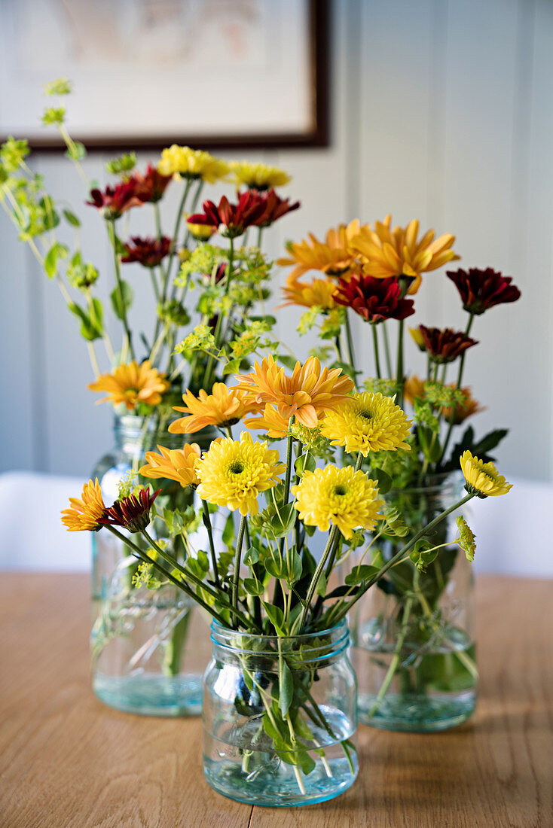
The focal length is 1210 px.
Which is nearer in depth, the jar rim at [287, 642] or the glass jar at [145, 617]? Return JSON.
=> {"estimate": "jar rim"}
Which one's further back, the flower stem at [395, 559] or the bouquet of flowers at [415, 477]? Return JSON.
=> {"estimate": "bouquet of flowers"}
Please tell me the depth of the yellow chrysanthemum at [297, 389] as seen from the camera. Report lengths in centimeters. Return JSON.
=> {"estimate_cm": 61.3}
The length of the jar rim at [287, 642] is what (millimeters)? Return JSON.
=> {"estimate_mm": 76}
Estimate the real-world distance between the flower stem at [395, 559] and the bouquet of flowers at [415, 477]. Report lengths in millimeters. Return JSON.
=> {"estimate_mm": 138}
